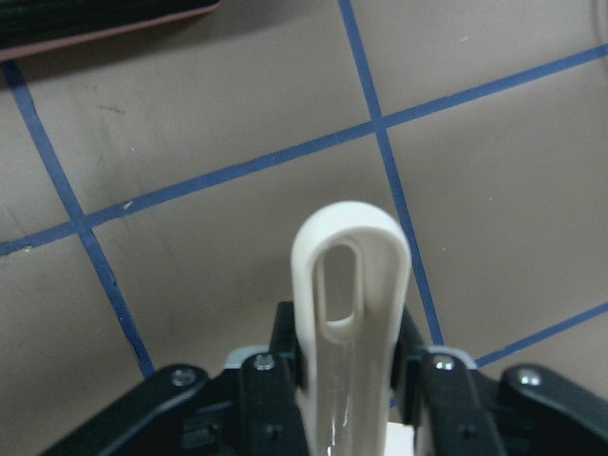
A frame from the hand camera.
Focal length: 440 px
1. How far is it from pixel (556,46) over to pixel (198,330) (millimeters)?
392 mm
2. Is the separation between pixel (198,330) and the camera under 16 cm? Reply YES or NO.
NO
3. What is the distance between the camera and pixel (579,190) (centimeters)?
40.0 cm
